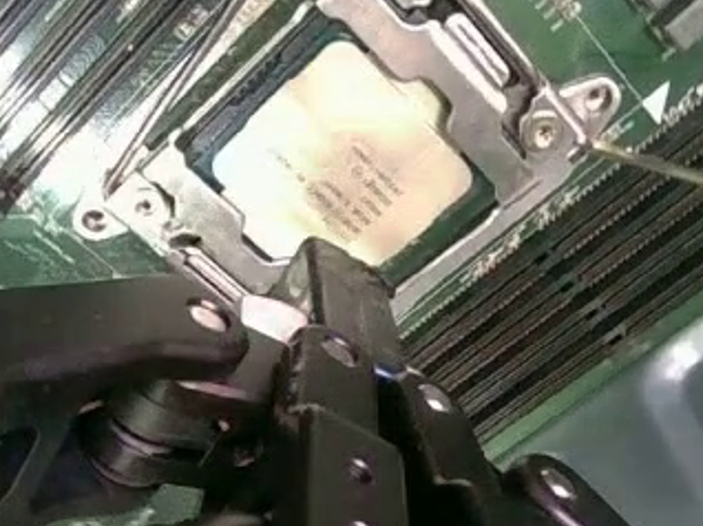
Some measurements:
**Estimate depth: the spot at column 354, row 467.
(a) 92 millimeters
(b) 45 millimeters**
(a) 92 millimeters

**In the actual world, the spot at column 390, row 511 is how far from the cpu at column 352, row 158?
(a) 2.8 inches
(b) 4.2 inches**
(b) 4.2 inches

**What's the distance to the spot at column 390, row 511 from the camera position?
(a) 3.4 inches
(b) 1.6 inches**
(a) 3.4 inches

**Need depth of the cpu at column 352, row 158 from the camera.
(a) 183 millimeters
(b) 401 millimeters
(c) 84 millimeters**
(a) 183 millimeters

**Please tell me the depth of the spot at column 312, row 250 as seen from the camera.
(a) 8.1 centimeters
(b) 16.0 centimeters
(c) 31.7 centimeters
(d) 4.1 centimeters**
(b) 16.0 centimeters

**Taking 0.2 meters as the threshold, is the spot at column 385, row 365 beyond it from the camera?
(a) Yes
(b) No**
(b) No

